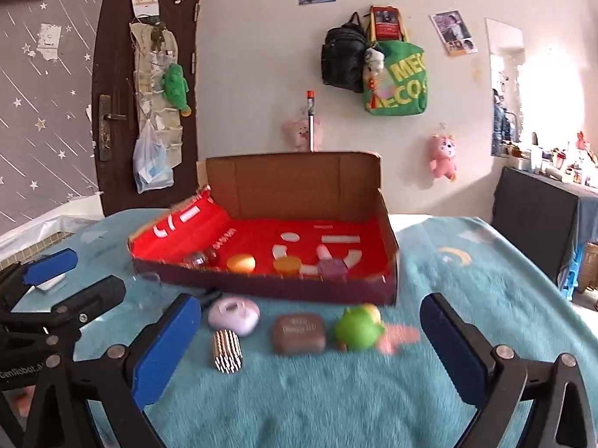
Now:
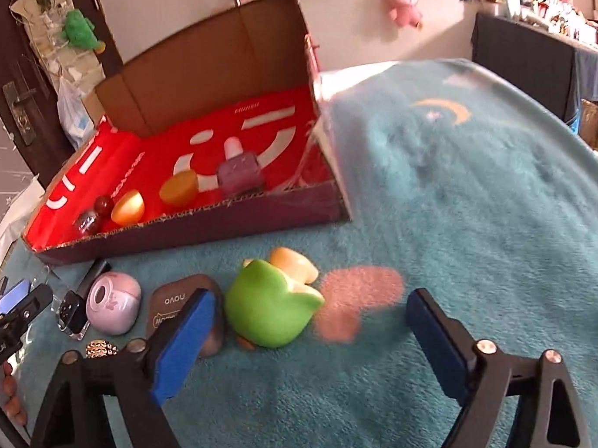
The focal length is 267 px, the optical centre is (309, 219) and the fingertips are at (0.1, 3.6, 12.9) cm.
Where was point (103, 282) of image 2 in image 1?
[236, 301]
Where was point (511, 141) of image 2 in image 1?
[492, 277]
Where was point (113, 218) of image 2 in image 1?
[229, 266]
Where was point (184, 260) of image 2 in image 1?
[291, 305]
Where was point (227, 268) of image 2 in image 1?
[324, 316]
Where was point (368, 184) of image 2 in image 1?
[404, 290]
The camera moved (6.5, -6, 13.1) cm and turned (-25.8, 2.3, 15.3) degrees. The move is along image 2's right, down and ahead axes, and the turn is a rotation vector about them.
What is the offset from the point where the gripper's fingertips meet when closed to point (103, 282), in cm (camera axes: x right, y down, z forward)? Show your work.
In image 1: (236, 301)
Lens distortion: too large to triangulate
Depth by eye ≈ 14.2 cm
Right of the camera ≈ -14.4 cm
Down from the camera ≈ 4.5 cm
From the fingertips = (right, down, depth) − fingertips = (-14.4, 4.5, 14.2) − (0.1, 3.6, 12.9) = (-14.5, 0.9, 1.3) cm
Between the fingers? no
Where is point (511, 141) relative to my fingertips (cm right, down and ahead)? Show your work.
In image 1: (492, 277)
Lens distortion: too large to triangulate
Depth by eye ≈ 17.8 cm
Right of the camera ≈ 17.7 cm
Down from the camera ≈ -6.8 cm
From the fingertips = (right, down, depth) − fingertips = (17.7, -6.8, 17.8) − (0.1, 3.6, 12.9) = (17.6, -10.4, 4.9) cm
Between the fingers? no
